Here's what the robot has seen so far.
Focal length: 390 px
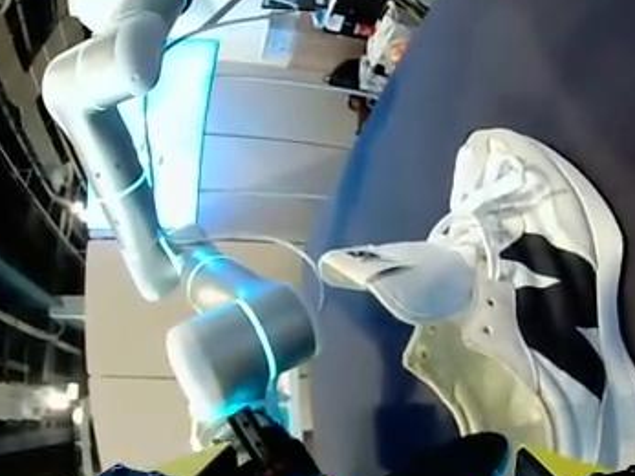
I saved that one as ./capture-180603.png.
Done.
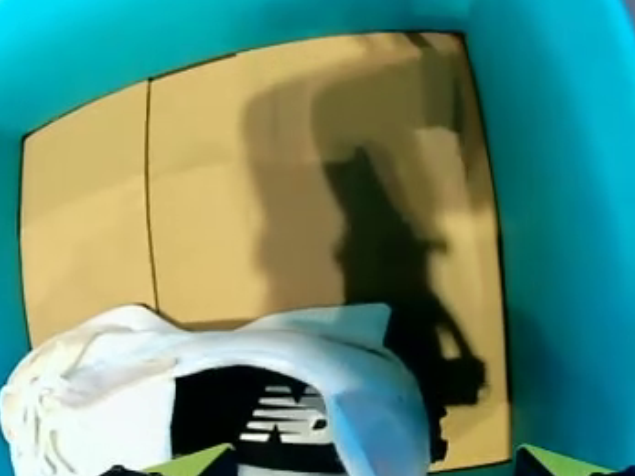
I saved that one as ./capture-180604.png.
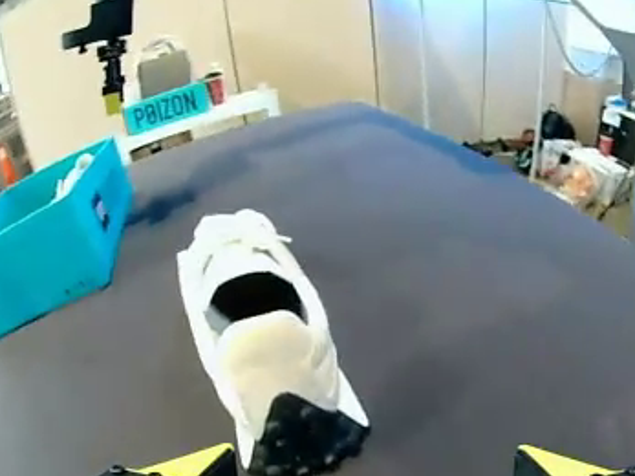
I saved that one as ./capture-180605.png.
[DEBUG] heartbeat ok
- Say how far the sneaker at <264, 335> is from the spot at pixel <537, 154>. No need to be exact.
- about 2.42 meters
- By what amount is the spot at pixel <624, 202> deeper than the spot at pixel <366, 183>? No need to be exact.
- about 1.27 meters
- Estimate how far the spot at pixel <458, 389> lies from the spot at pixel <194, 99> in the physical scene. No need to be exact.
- about 1.78 meters
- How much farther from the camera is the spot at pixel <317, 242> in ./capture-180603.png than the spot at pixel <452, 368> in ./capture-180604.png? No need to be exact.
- 0.80 meters
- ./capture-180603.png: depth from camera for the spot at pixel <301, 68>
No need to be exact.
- about 3.12 meters
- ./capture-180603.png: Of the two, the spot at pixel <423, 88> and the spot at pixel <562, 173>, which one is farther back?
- the spot at pixel <423, 88>
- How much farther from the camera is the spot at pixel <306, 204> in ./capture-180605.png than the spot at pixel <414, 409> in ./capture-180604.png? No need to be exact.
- 0.44 meters
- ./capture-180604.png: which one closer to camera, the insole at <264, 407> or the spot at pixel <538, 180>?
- the spot at pixel <538, 180>
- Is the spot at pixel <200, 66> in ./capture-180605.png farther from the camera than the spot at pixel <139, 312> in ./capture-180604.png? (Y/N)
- Y
